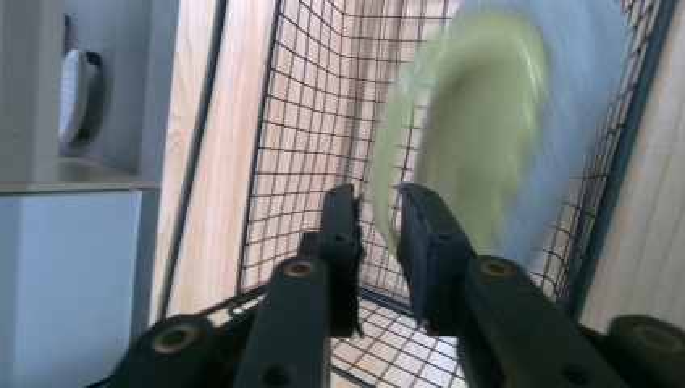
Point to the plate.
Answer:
(475, 138)

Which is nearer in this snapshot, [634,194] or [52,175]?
[634,194]

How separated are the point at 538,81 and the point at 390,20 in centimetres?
13.1

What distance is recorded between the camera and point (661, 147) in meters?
0.16

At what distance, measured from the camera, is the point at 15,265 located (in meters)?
0.96

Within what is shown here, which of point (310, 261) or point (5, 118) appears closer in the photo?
point (310, 261)

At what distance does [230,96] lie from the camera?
0.29 metres

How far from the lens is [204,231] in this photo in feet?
1.06

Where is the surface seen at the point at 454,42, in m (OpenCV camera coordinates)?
(0.040, -0.054, 0.124)

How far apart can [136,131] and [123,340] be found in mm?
770

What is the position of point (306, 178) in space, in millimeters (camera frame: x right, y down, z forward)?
(-27, -12, 258)

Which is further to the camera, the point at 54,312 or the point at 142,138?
the point at 142,138

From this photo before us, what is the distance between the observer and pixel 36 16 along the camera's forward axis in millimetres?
918

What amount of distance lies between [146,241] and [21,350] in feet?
1.43

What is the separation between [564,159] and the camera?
11.6 centimetres

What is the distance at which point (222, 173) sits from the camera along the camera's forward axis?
30.6cm

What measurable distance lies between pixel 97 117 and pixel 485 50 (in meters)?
1.74

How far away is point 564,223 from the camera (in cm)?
18.1
